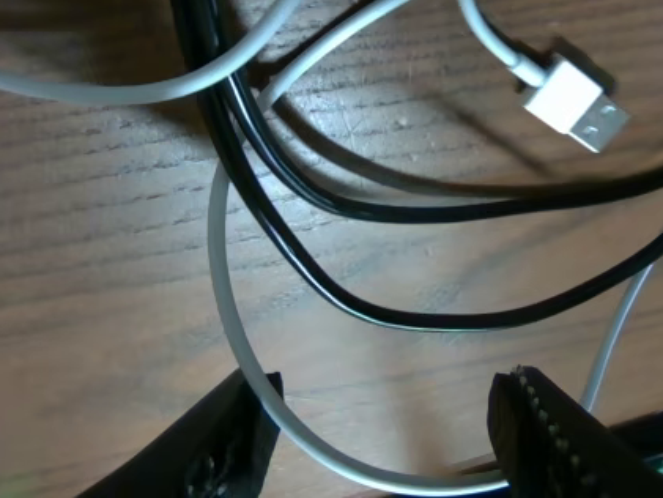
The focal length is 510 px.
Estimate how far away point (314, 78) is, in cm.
10.2
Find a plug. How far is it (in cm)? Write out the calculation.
Position in the image: (569, 103)
Edges: (560, 132), (596, 82)
Size in the image = √((596 − 560)² + (132 − 82)²) = 62 px
Actual size ≈ 1.4 cm
Distance = focal length × actual size ÷ size in the image = 510 × 1.4 ÷ 62 = 11.5 cm
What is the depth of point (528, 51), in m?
0.11
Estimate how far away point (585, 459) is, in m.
0.06
